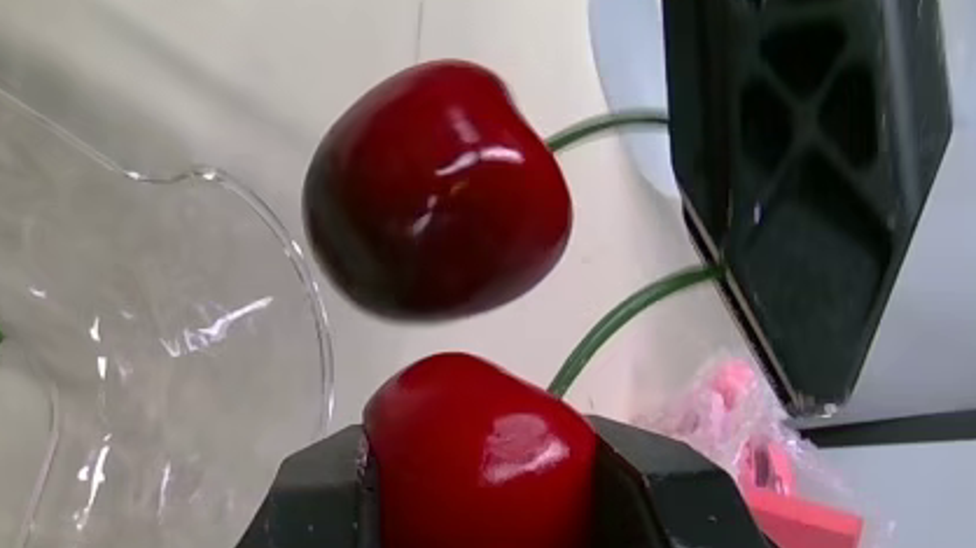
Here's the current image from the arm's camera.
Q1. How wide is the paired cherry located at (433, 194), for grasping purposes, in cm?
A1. Width-wise, the paired cherry located at (433, 194) comes in at 2.9 centimetres.

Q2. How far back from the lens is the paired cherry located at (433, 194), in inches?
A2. The depth of the paired cherry located at (433, 194) is 3.8 inches.

